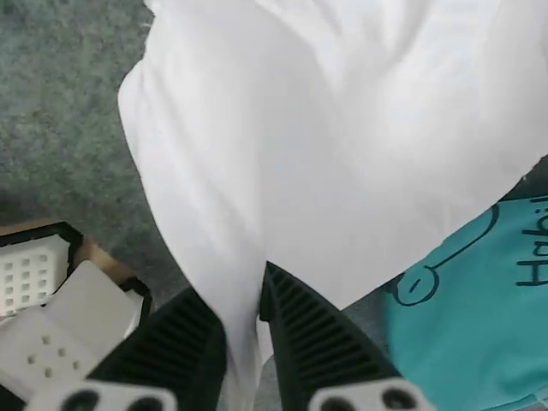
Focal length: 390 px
camera-to-spot at (x=523, y=326) distance = 23.4 cm
camera-to-spot at (x=401, y=145) distance = 19.7 cm
camera-to-spot at (x=189, y=332) distance = 9.6 cm
camera-to-spot at (x=506, y=364) distance = 24.0 cm
camera-to-spot at (x=328, y=399) distance = 7.4 cm
